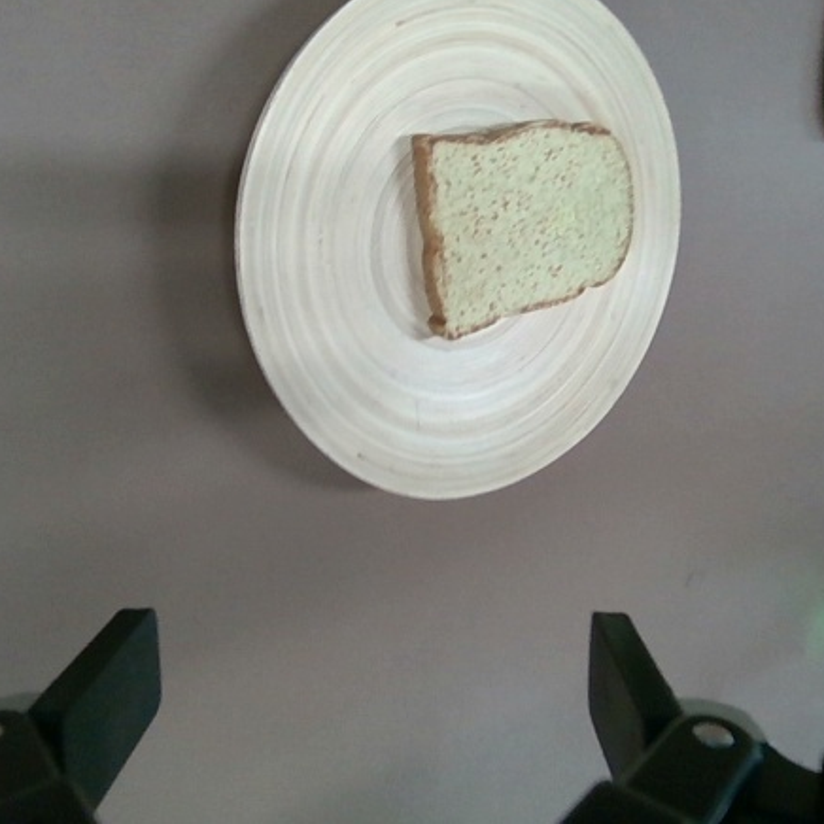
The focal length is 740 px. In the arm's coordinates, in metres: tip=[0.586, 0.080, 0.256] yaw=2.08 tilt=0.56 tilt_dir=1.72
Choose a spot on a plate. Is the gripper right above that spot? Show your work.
Plate: at (360, 354)
Where the gripper would land: (148, 387)
Offset right in the picture ≈ 0.113 m
Offset up in the picture ≈ 0.005 m
Picture right, in the arm's axes = (cos(yaw), sin(yaw)) = (cos(2.08), sin(2.08)) = (-0.487, 0.873)
Picture up, in the arm's axes = (-sin(yaw), cos(yaw)) = (-0.873, -0.487)
Move = offset right * picture right + offset up * picture up = 0.113 * (-0.487, 0.873) + 0.005 * (-0.873, -0.487) = (-0.059, 0.096) m
Goal = tip + move = (0.586, 0.080) + (-0.059, 0.096) = (0.527, 0.176) m
Distance to move = sqrt((-0.059)^2 + 0.096^2) = 0.113 m
Lined up (within 0.02 m)? 0.113 >= 0.02, so no
